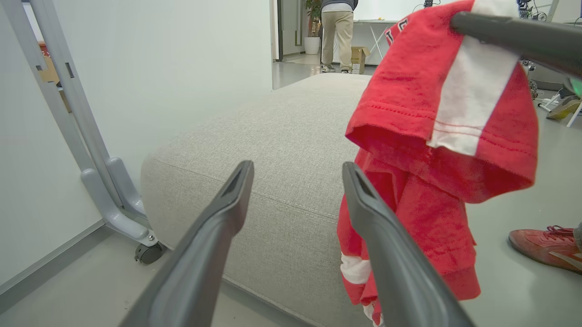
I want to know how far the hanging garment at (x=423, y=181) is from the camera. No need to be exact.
15 cm
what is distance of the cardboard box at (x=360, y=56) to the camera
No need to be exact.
295 cm
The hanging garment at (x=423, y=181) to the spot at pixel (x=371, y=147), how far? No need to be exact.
4 cm
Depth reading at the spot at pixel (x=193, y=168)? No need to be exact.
40 cm
